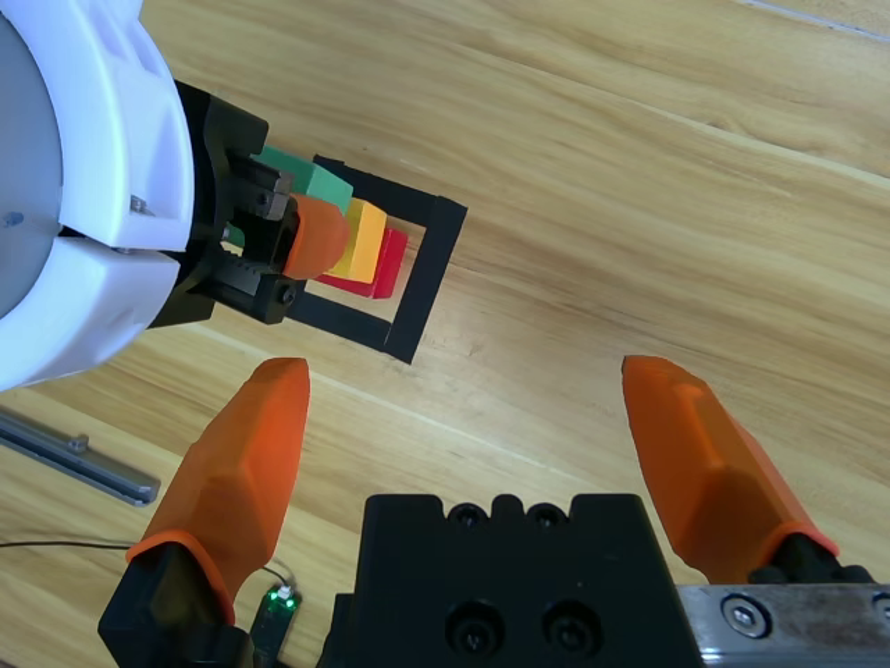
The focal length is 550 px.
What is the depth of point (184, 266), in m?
0.148
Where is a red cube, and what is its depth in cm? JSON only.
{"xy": [388, 263], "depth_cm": 31.0}
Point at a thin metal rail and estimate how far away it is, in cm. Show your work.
Location: (68, 458)
Endpoints: (68, 474), (85, 436)
Size in pixels = sqrt((85 - 68)^2 + (474 - 436)^2) = 42 px
Actual size ≈ 2.7 cm
Distance = focal length * actual size / size in pixels = 550 * 2.7 / 42 = 35.4 cm
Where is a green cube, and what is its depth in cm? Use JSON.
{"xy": [324, 184], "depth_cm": 21.8}
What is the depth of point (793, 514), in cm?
8.8
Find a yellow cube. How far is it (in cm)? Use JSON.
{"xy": [365, 238], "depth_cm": 26.6}
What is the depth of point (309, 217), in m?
0.181
